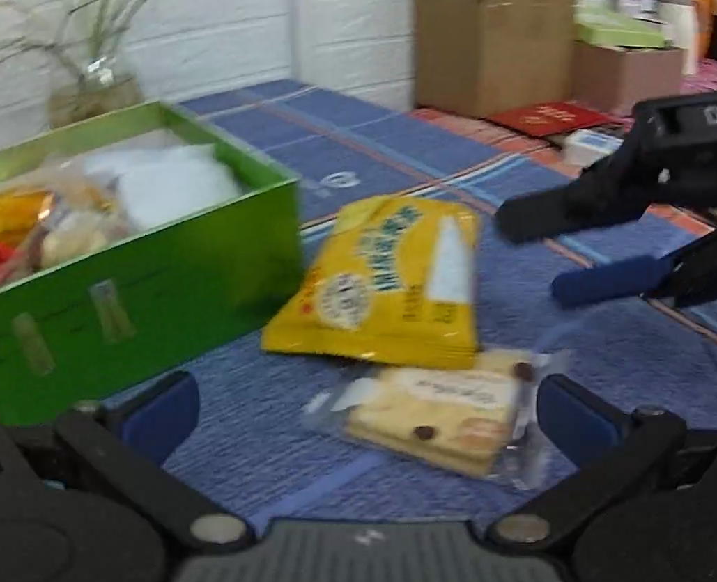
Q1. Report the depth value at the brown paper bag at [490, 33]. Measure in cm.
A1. 62.2 cm

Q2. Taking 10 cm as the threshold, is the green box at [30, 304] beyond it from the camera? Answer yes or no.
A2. Yes

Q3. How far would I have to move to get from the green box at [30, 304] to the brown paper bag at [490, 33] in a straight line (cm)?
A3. 65.2 cm

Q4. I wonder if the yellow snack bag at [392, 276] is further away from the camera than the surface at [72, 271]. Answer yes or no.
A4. Yes

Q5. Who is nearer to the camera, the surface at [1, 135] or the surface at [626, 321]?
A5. The surface at [626, 321]

